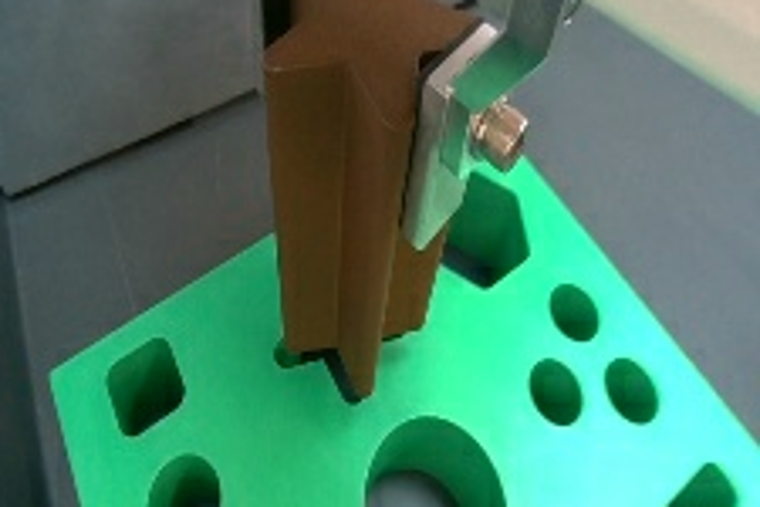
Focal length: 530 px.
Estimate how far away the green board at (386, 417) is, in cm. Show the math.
Real size: about 26.2 cm
Edge pixels: (62, 417), (731, 417)
Apparent size = 731 - 62 = 669 px
Distance from the camera = focal length * real size / apparent size = 530 * 26.2 / 669 = 20.8 cm
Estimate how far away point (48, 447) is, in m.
0.245
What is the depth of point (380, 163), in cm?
12.2
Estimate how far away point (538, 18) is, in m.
0.098
